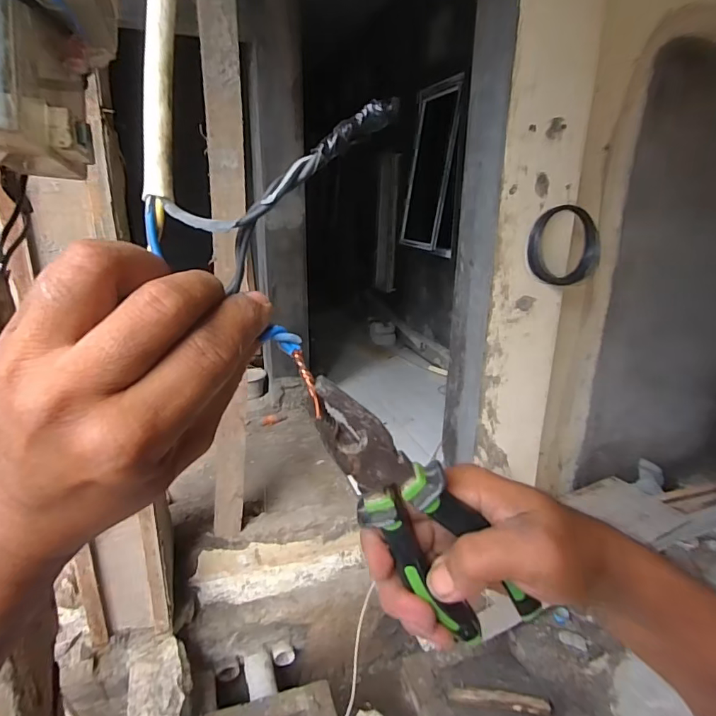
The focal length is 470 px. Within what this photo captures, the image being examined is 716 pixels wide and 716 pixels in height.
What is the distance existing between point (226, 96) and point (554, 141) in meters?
1.135

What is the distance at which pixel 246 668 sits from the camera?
6.247 feet

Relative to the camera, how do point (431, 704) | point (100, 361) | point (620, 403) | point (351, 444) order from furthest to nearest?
1. point (620, 403)
2. point (431, 704)
3. point (351, 444)
4. point (100, 361)

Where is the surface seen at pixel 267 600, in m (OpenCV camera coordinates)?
(-0.393, 1.057, 2.035)

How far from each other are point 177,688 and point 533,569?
1.810 meters

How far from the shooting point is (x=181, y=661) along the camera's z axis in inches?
64.86

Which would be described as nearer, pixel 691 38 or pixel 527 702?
pixel 527 702

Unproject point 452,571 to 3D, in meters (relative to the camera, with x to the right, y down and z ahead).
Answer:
(0.046, 0.103, 0.226)

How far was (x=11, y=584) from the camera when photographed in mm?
174

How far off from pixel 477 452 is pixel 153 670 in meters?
1.421

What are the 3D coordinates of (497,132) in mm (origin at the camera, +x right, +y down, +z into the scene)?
(494, -796, 1648)

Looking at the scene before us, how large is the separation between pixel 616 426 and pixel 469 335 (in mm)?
1090

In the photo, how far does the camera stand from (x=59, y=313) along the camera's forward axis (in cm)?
15.0

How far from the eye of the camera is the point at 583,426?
227.3cm

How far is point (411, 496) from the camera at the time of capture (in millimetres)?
223

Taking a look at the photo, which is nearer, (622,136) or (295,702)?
(295,702)

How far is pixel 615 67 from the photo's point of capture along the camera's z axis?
67.48 inches

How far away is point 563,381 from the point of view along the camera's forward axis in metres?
2.215

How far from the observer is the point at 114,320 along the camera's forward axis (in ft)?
0.495

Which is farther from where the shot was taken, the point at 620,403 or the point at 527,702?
the point at 620,403

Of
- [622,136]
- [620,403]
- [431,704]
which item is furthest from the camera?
[620,403]

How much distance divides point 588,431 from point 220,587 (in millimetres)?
1852

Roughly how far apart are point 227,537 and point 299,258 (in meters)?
1.627
